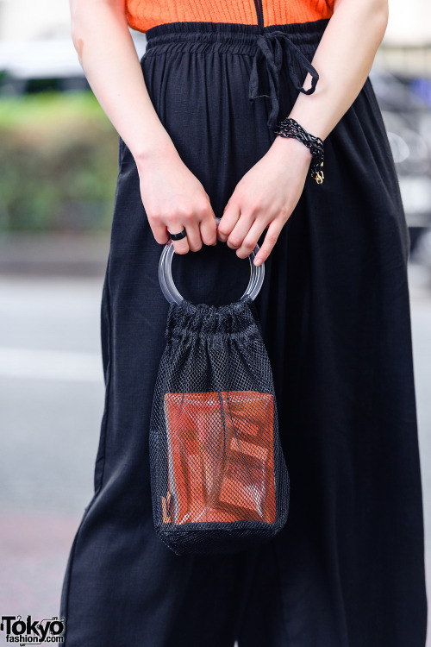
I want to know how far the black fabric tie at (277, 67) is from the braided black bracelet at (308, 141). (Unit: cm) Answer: 10
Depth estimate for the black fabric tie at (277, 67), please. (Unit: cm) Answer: 139
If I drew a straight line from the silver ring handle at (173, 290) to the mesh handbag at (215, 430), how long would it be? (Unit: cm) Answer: 18
